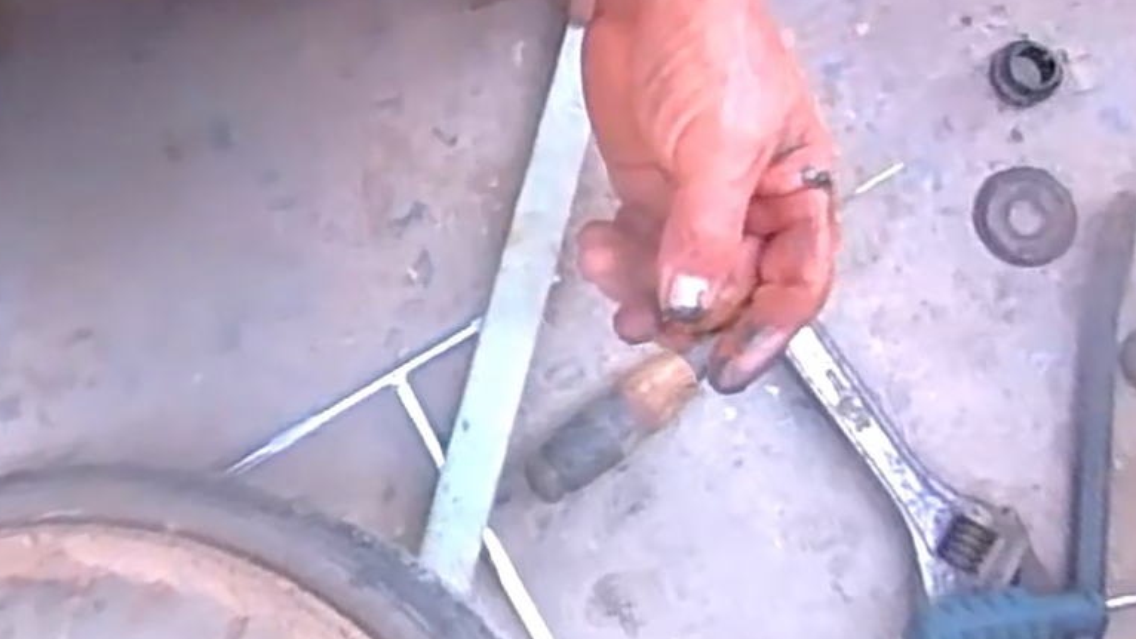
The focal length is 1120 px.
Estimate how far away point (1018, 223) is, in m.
0.581
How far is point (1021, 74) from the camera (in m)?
0.593
